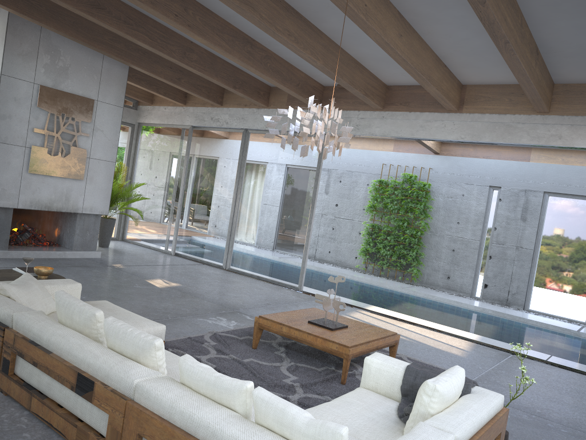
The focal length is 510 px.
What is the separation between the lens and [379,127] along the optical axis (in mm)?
7913

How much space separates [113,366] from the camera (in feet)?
8.98

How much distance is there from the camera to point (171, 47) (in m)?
7.39

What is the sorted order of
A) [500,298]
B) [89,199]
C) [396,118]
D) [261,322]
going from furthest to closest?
[500,298] > [89,199] > [396,118] > [261,322]

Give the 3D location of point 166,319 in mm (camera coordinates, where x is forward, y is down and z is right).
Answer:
(5692, 1120, -1422)

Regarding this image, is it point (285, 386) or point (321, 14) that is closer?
point (285, 386)

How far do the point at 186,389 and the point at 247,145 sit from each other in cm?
753

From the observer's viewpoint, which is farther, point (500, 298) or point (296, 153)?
point (500, 298)

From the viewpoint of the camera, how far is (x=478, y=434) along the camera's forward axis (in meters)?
2.83

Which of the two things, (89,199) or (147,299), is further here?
(89,199)

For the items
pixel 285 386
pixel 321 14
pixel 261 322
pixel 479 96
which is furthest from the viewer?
pixel 479 96

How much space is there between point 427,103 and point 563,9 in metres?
2.81

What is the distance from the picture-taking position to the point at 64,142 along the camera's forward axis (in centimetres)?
814

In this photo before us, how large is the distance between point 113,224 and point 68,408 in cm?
780

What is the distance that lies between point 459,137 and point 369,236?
5519 millimetres

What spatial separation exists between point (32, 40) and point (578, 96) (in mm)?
7599

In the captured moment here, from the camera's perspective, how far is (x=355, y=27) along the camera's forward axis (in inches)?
237

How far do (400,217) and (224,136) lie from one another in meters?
4.62

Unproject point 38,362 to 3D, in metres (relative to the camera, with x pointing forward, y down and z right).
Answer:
(3.09, 0.87, -1.55)

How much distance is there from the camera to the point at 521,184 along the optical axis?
10642mm

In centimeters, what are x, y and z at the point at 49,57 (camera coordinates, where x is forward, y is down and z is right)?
(778, -249, -373)

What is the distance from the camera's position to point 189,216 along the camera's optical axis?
10577 millimetres

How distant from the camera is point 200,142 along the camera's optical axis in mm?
10510
